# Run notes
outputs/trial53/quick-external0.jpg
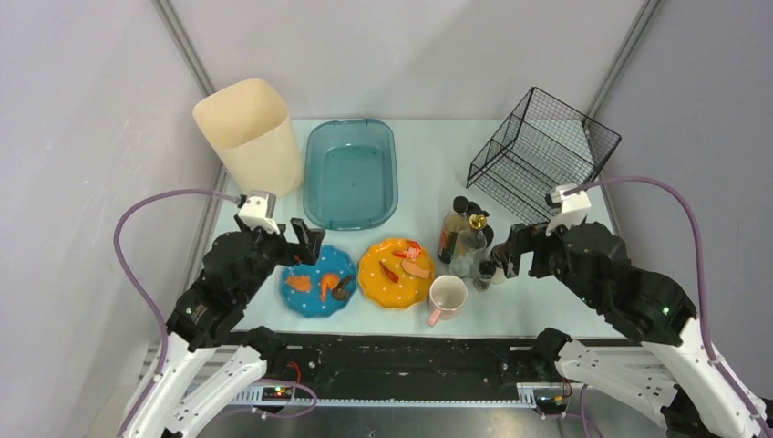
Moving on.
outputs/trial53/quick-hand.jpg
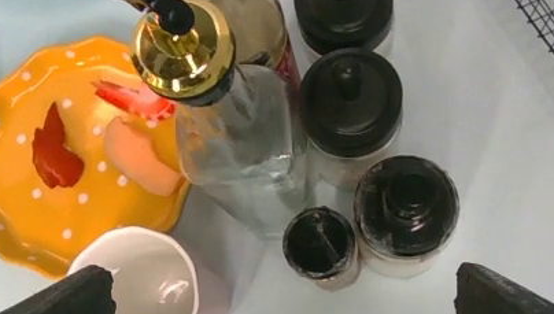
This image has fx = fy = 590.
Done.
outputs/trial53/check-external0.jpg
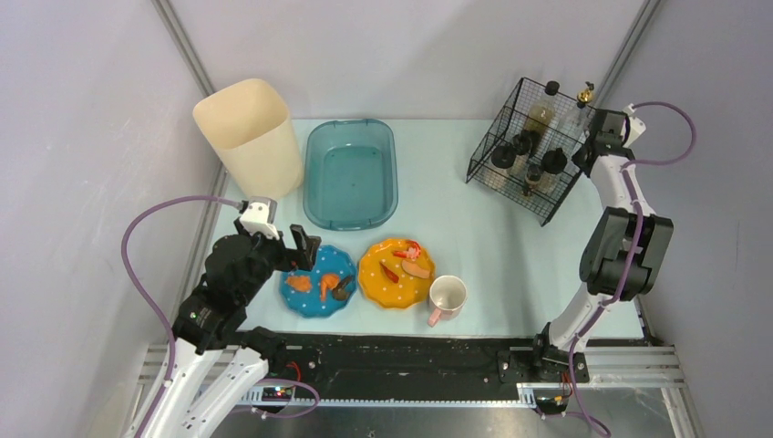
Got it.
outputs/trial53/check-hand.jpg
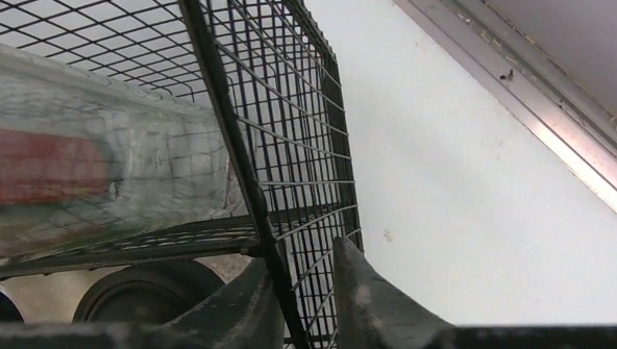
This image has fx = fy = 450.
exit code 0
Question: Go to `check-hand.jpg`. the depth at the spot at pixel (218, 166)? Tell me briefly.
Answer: 22.9 centimeters from the camera.

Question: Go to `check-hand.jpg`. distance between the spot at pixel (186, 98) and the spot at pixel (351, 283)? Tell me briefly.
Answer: Around 23.7 centimeters.

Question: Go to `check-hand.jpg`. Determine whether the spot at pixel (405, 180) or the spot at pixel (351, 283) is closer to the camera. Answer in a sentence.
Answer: Pretty sure it's the spot at pixel (351, 283).

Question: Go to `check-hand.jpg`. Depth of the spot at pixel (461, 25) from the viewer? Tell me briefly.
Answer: Estimated at 27.8 centimeters.

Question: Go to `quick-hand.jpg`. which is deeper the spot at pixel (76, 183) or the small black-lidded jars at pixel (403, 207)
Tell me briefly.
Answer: The spot at pixel (76, 183).

